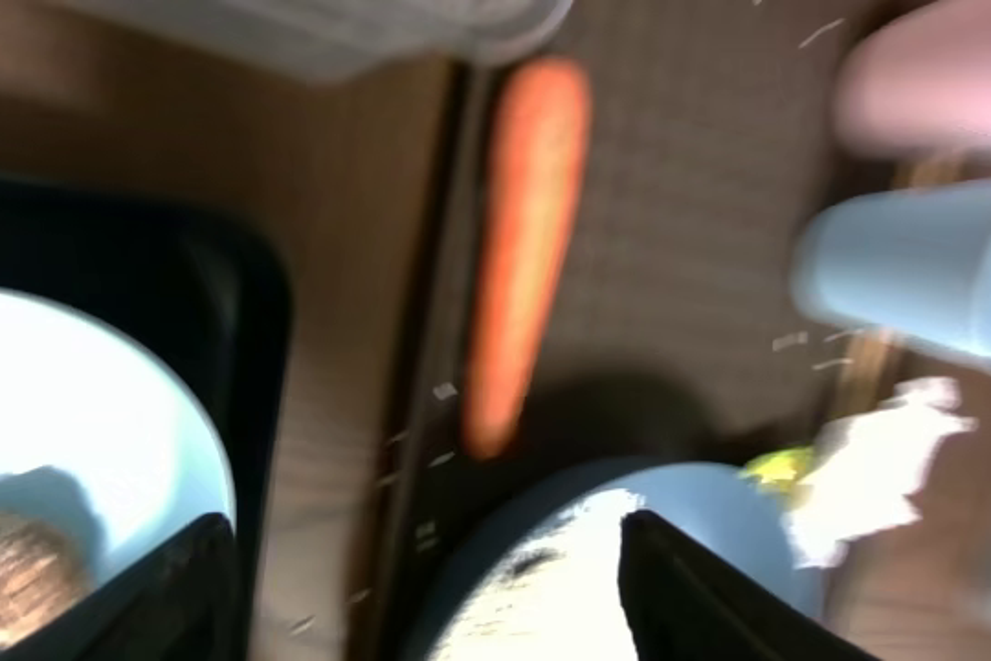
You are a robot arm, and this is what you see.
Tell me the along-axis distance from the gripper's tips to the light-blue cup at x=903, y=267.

approx. 157 millimeters

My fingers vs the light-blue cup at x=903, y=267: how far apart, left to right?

194 millimeters to the right

